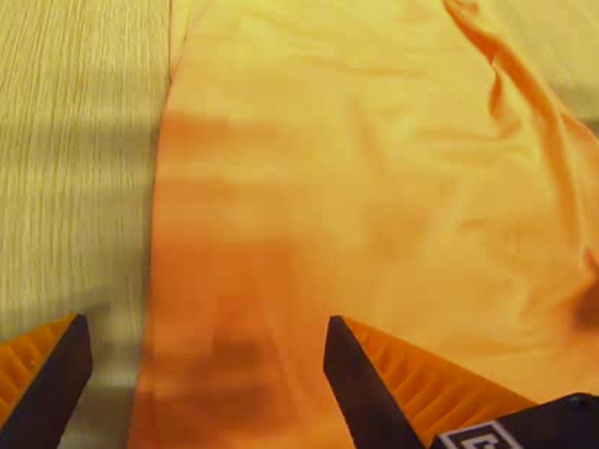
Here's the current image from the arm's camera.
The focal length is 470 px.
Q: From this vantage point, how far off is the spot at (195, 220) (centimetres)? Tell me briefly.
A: Around 20.4 cm.
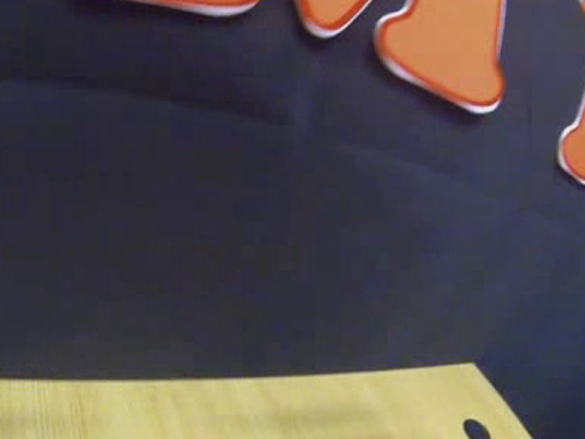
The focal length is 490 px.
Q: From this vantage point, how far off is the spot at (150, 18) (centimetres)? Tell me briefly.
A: Around 28.3 cm.
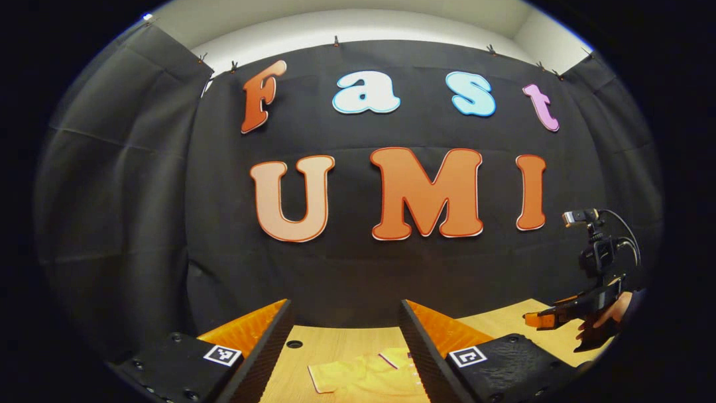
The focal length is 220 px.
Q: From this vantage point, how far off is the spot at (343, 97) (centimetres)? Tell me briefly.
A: Around 73.6 cm.
